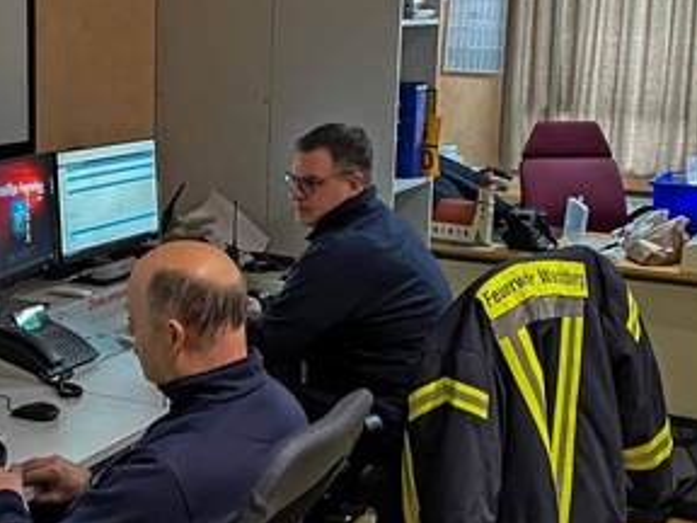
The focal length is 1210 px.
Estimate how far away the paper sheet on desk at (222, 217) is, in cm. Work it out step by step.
Edges: (177, 216), (269, 241)
Real size ≈ 34.6 cm
Size in the image = √((269 - 177)² + (241 - 216)²) = 95 px
Depth = focal length · real size / size in the image = 1210 · 34.6 / 95 = 440.7 cm
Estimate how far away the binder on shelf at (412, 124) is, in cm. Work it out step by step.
Edges: (414, 82), (409, 178)
Real size ≈ 33.7 cm
Size in the image = √((414 - 409)² + (178 - 82)²) = 96 px
Depth = focal length · real size / size in the image = 1210 · 33.7 / 96 = 424.8 cm
